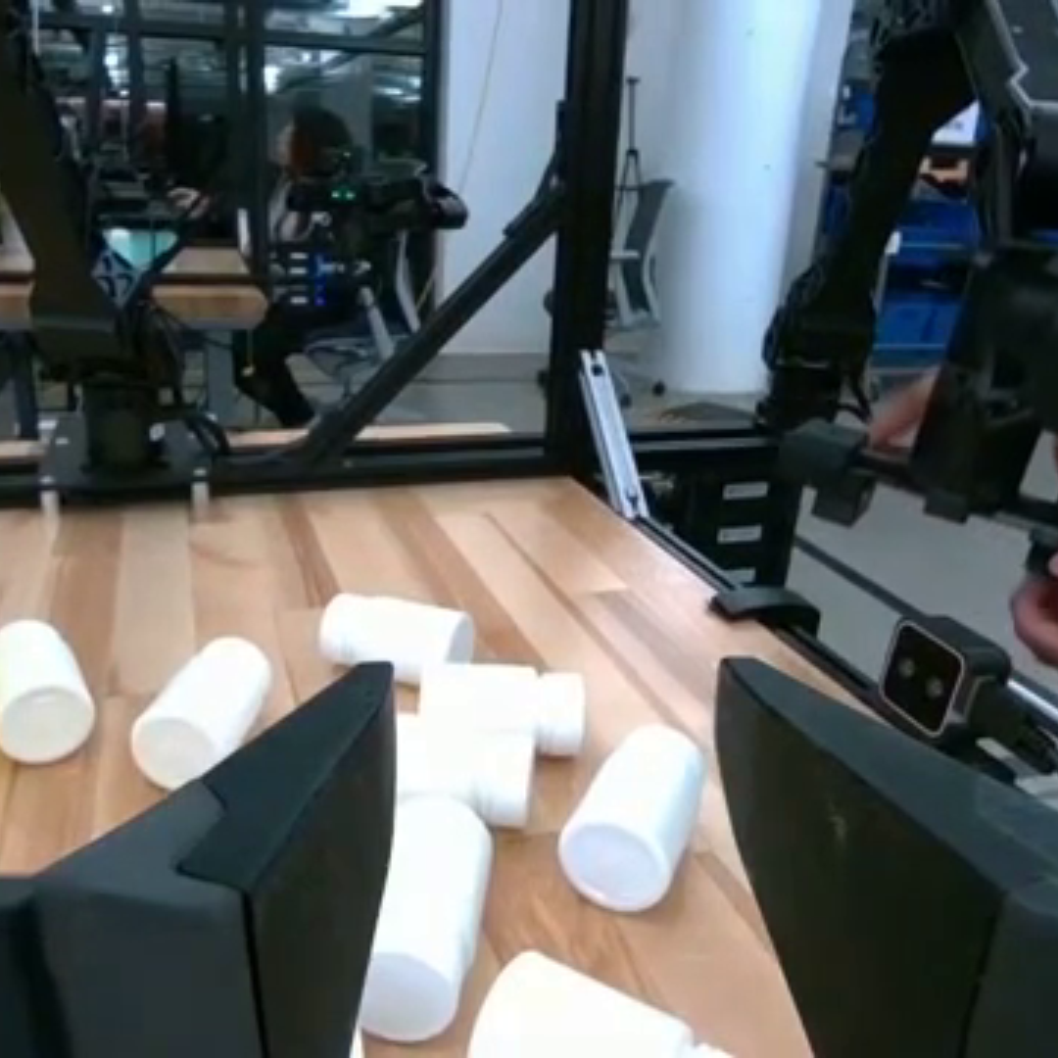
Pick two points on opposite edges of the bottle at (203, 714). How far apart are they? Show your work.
Physical span ≈ 7.5 cm
Edges: (144, 773), (263, 655)
Span in pixels = √((263 - 144)² + (773 - 655)²) = 168 px
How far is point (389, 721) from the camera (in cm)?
9.7
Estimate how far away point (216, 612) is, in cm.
55.3
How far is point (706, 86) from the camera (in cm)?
343.0
